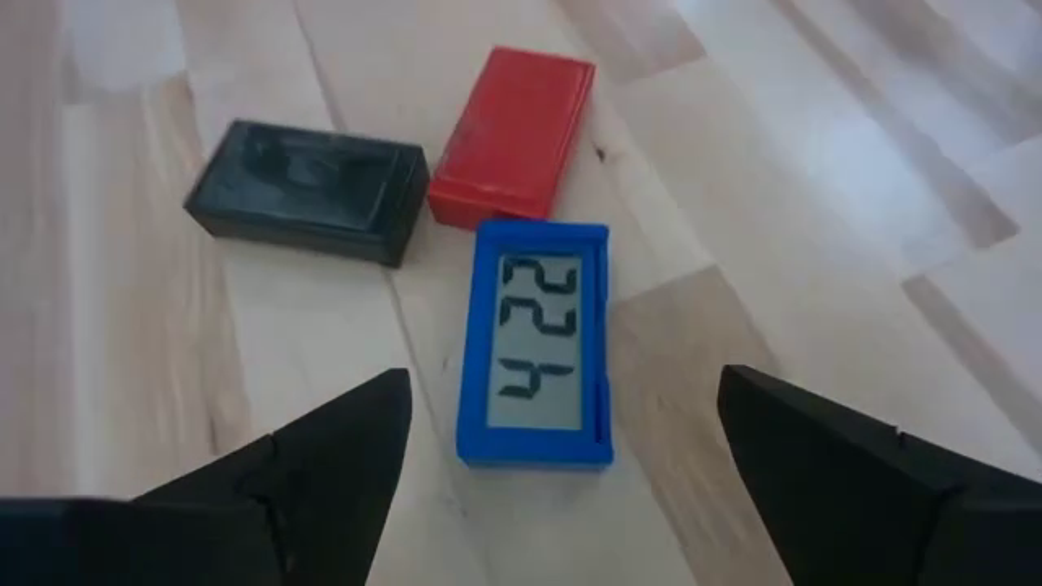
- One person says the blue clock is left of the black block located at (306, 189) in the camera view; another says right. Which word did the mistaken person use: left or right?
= left
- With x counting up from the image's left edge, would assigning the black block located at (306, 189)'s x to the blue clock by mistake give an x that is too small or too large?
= too small
